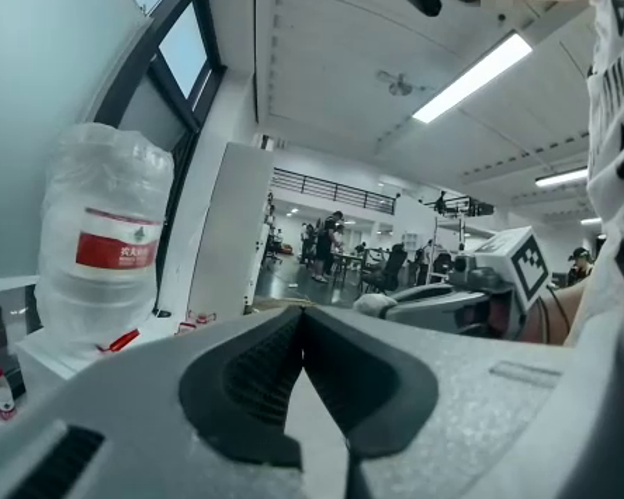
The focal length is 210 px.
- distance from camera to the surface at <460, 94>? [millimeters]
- 1236 mm
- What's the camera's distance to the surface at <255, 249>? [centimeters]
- 163.4 cm
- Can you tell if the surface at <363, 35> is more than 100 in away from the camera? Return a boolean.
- false
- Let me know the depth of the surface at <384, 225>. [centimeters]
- 454.5 cm
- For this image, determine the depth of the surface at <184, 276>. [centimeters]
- 151.0 cm
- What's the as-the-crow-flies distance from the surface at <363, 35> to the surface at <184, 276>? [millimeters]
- 2436 mm
